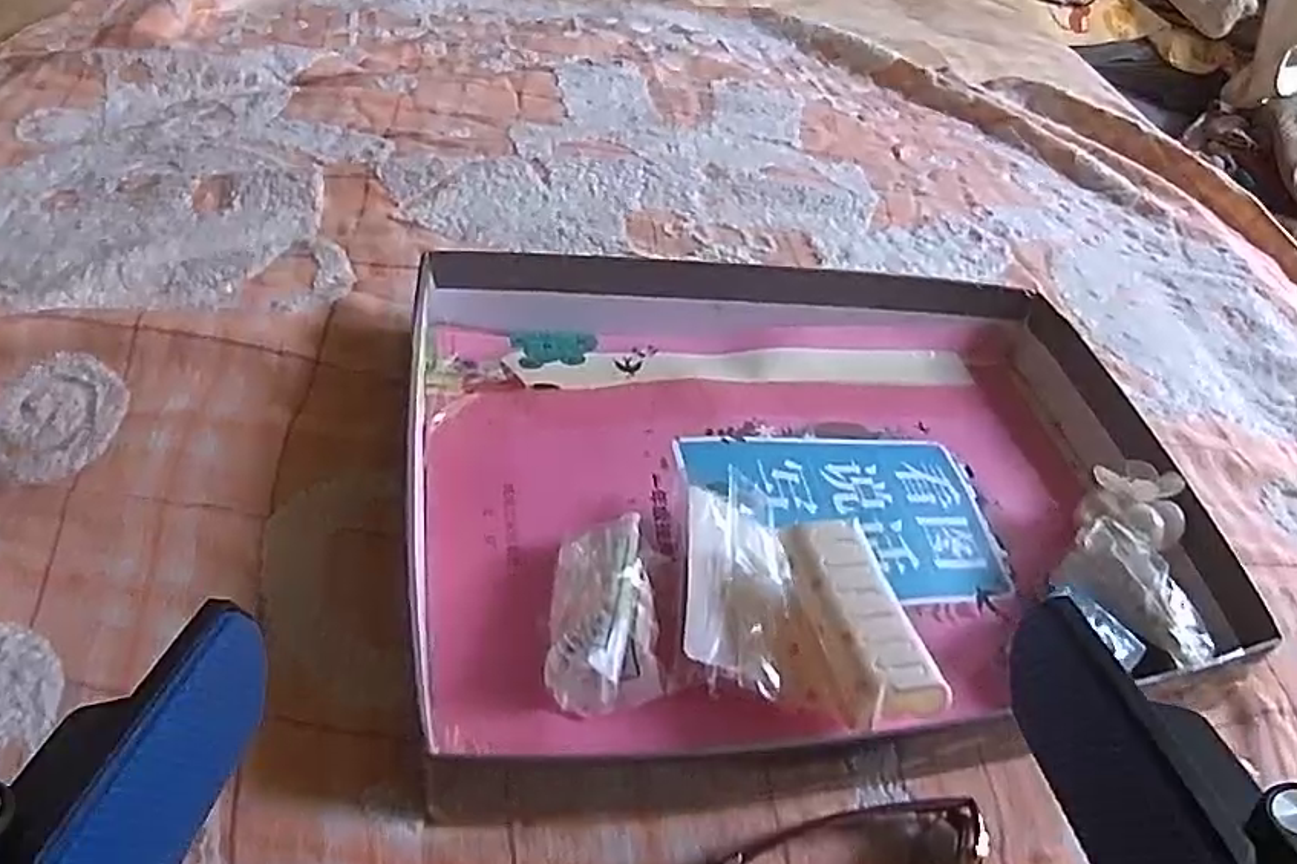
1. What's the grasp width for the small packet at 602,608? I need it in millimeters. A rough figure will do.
33 millimetres
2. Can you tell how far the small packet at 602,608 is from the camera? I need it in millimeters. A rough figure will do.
269 millimetres
